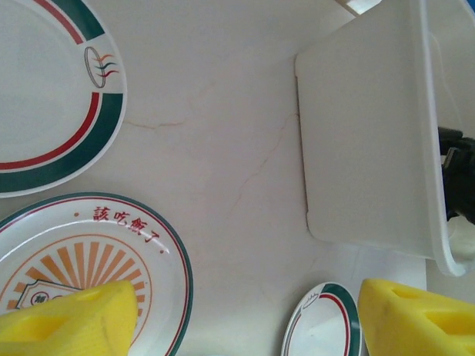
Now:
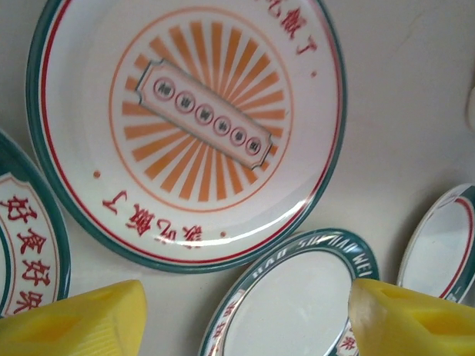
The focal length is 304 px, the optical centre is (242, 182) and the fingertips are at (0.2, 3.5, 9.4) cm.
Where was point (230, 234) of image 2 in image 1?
out of view
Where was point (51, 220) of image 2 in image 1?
out of view
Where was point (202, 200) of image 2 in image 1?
out of view
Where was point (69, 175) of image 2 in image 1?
out of view
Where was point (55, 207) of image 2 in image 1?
out of view
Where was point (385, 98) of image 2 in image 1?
[232, 243]
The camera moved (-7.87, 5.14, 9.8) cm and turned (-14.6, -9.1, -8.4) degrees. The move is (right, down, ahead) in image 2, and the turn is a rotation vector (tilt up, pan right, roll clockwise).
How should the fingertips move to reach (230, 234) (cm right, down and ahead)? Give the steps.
Match in image 1: out of view, so can't triangulate
Depth by eye ~ 18.9 cm
Right of the camera = (x - centre x) * depth / focal length = (230 - 242) * 18.9 / 304 = -0.7 cm
Down from the camera = (y - centre y) * depth / focal length = (234 - 182) * 18.9 / 304 = 3.2 cm
From the fingertips = (right, down, depth) - fingertips = (-0.7, 3.2, 18.9) - (0.2, 3.5, 9.4) = (-0.9, -0.3, 9.5) cm
Would the fingertips close on that exact spot? no
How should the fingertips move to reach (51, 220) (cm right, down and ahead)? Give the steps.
Match in image 1: out of view, so can't triangulate
Depth by eye ~ 13.3 cm
Right of the camera = (x - centre x) * depth / focal length = (51 - 242) * 13.3 / 304 = -8.4 cm
Down from the camera = (y - centre y) * depth / focal length = (220 - 182) * 13.3 / 304 = 1.7 cm
From the fingertips = (right, down, depth) - fingertips = (-8.4, 1.7, 13.3) - (0.2, 3.5, 9.4) = (-8.6, -1.8, 3.9) cm
Would the fingertips close on that exact spot? no
